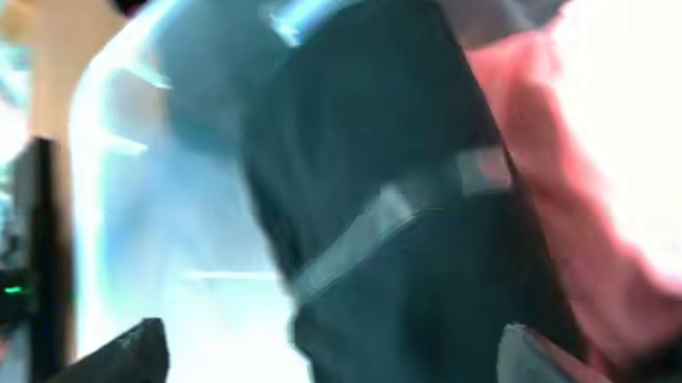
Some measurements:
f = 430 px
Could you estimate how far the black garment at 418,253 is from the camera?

approximately 132 mm

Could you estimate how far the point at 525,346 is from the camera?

approximately 84 mm

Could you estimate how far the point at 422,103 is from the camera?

approximately 150 mm

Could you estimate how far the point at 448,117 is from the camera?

approximately 146 mm

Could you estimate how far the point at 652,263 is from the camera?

approximately 135 mm

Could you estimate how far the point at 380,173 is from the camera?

approximately 147 mm

